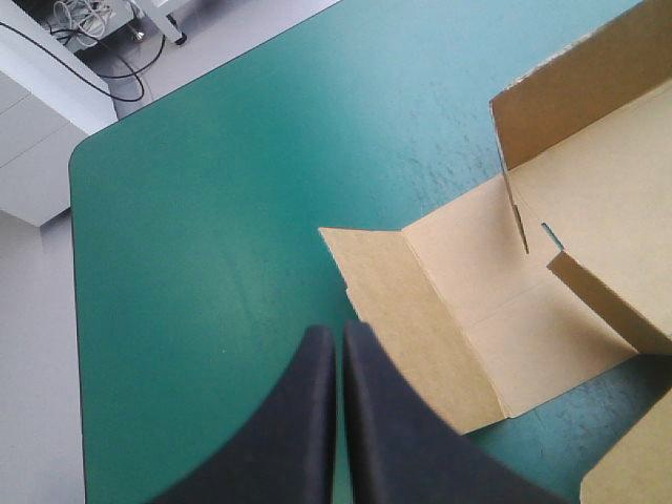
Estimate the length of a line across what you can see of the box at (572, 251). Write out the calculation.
Physical size: about 19.8 cm
Opposite edges: (495, 128), (637, 353)
Size in the image = sqrt((637 - 495)^2 + (353 - 128)^2) = 266 px
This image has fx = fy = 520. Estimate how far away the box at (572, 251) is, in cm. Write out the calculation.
Depth = focal length * physical size / size in the image = 520 * 19.8 / 266 = 38.7 cm
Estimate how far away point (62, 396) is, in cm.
157.4
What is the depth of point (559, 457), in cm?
37.1
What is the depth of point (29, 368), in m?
1.663
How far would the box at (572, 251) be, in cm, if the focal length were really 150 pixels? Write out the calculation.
Depth = focal length * physical size / size in the image = 150 * 19.8 / 266 = 11.2 cm
